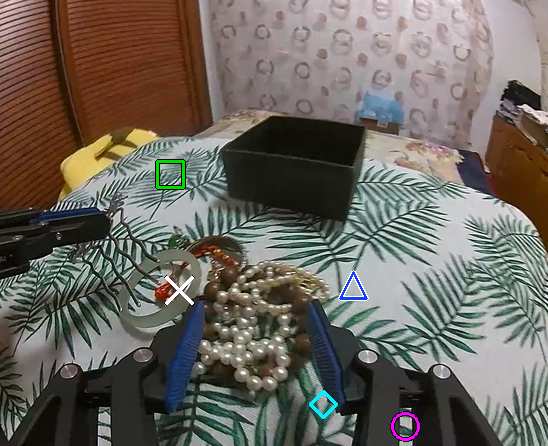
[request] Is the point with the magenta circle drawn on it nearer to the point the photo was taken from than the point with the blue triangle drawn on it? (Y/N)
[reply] Y
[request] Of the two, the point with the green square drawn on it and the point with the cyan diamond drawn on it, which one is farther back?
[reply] the point with the green square drawn on it
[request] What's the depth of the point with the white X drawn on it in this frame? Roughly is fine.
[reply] about 0.17 metres
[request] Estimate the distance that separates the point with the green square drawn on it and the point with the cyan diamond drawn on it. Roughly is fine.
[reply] about 0.32 metres
